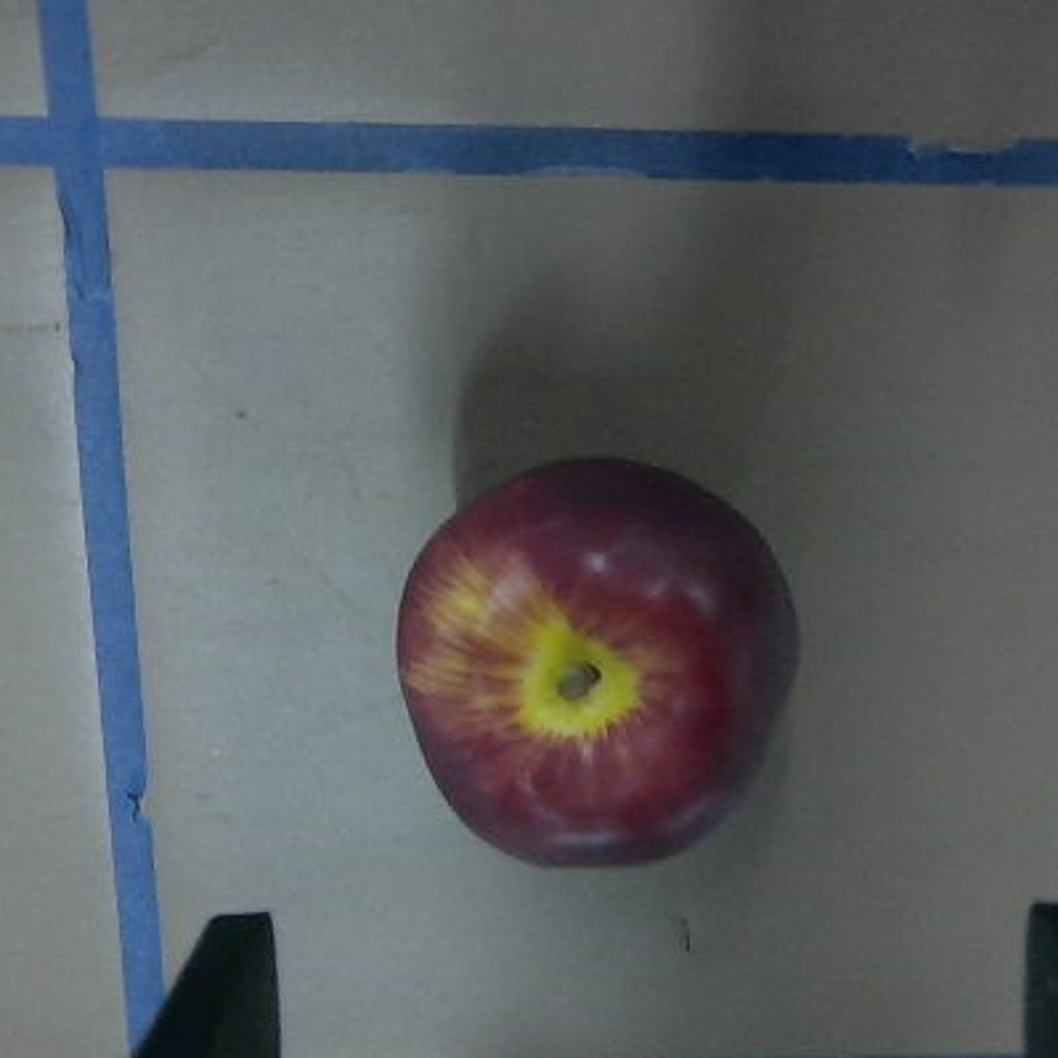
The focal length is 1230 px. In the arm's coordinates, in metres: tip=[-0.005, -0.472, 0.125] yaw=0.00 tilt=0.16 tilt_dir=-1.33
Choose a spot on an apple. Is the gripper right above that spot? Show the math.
Apple: at (597, 619)
Where the gripper would land: (608, 742)
Error right in the image ≈ -0.002 m
Error up in the image ≈ 0.021 m
Image right, in the arm's axes = (cos(yaw), sin(yaw)) = (cos(0.00), sin(0.00)) = (1.000, 0.000)
Image up, in the arm's axes = (-sin(yaw), cos(yaw)) = (0.000, 1.000)
Move = error right * image right + error up * image up = -0.002 * (1.000, 0.000) + 0.021 * (0.000, 1.000) = (-0.002, 0.021) m
Goal = tip + move = (-0.005, -0.472) + (-0.002, 0.021) = (-0.007, -0.451) m
Length of the move = sqrt((-0.002)^2 + 0.021^2) = 0.021 m
Lined up (within 0.02 m)? 0.021 >= 0.02, so no
